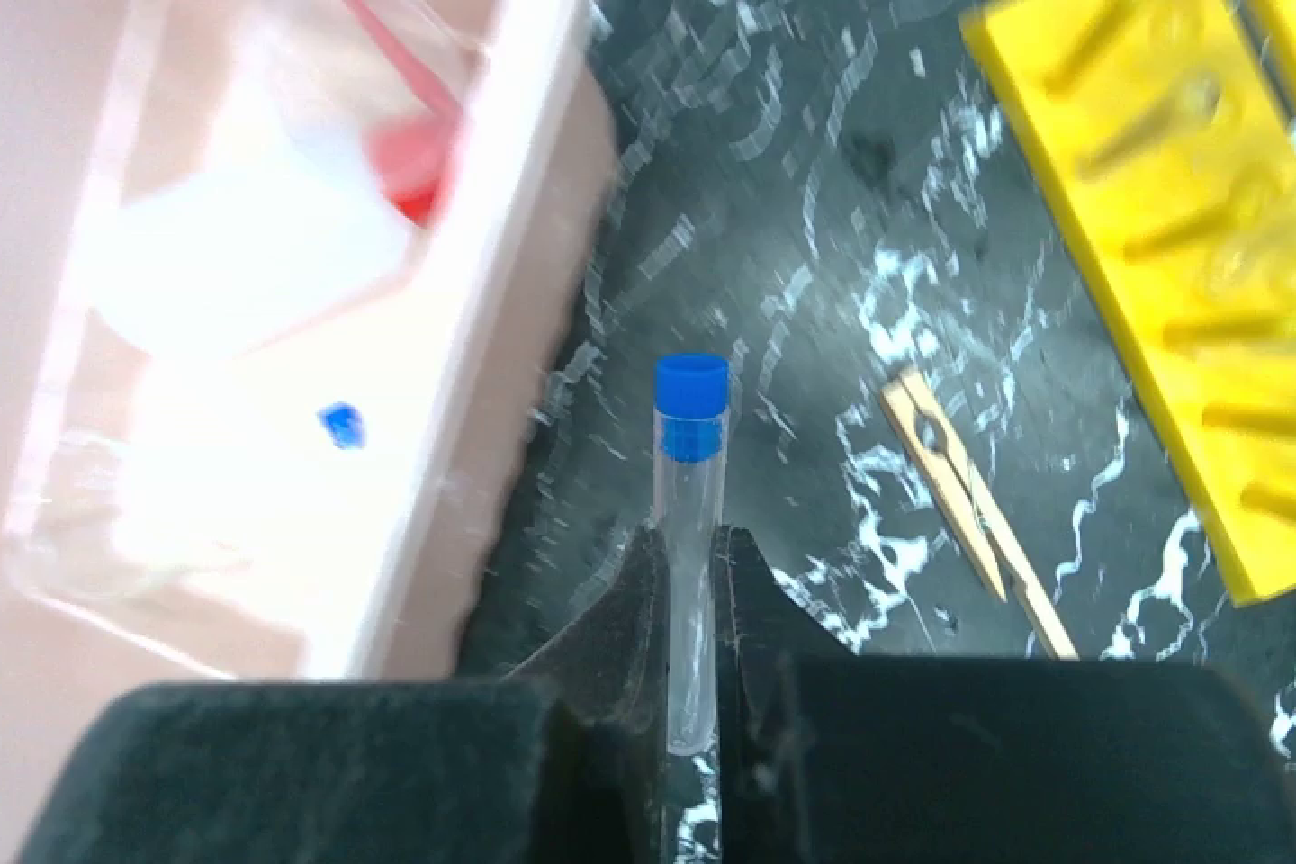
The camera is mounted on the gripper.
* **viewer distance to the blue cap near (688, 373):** 0.133 m
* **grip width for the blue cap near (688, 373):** 0.012 m
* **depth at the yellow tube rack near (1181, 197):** 0.262 m
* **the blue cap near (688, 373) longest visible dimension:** 0.019 m
